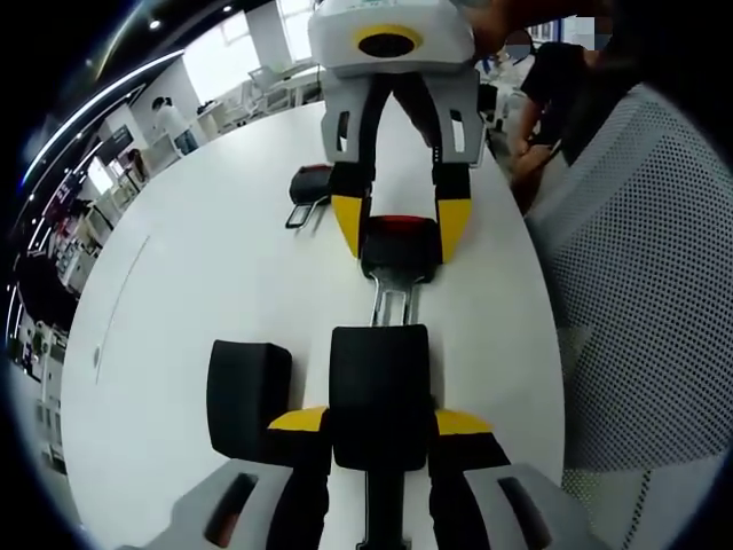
Compare the depth of the spot at pixel 186,275 and the spot at pixel 522,337; which is closer to the camera?
The spot at pixel 522,337
From the camera's viewpoint, is the spot at pixel 203,336 closer in than the spot at pixel 548,366?
No
distance from camera to the spot at pixel 336,307? In cm, please. Round it.
About 17 cm
